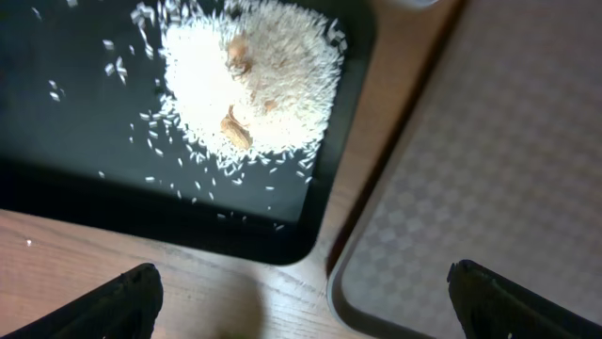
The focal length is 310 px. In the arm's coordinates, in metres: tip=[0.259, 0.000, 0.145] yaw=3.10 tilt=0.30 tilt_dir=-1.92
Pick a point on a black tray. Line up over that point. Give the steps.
Black tray: at (63, 137)
Going straight down, the gripper lands at: (284, 179)
Offset right in the picture ≈ -0.164 m
Offset up in the picture ≈ 0.032 m
Picture right, in the arm's axes = (cos(yaw), sin(yaw)) = (cos(3.10), sin(3.10)) = (-0.999, 0.042)
Picture up, in the arm's axes = (-sin(yaw), cos(yaw)) = (-0.042, -0.999)
Move = offset right × picture right + offset up × picture up = -0.164 × (-0.999, 0.042) + 0.032 × (-0.042, -0.999) = (0.162, -0.039) m
Goal = tip + move = (0.259, 0.000) + (0.162, -0.039) = (0.421, -0.039) m
Length of the move = √(0.162² + (-0.039)²) = 0.167 m
Lined up to begin with (within 0.02 m)? 0.167 ≥ 0.02, so no
